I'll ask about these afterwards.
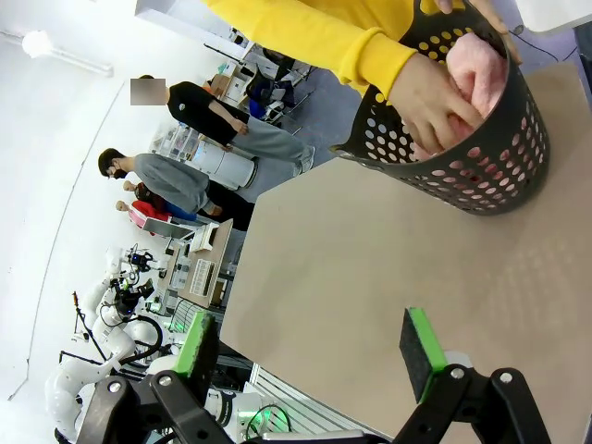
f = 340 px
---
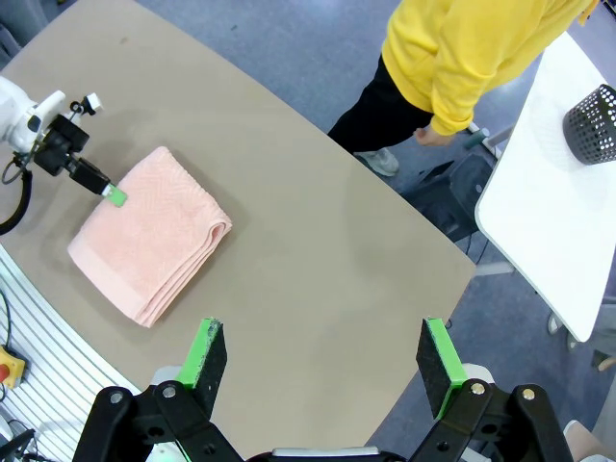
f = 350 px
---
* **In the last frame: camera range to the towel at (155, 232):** 21 inches
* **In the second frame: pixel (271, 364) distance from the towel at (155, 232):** 12 inches
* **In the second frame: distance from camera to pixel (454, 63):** 22 inches
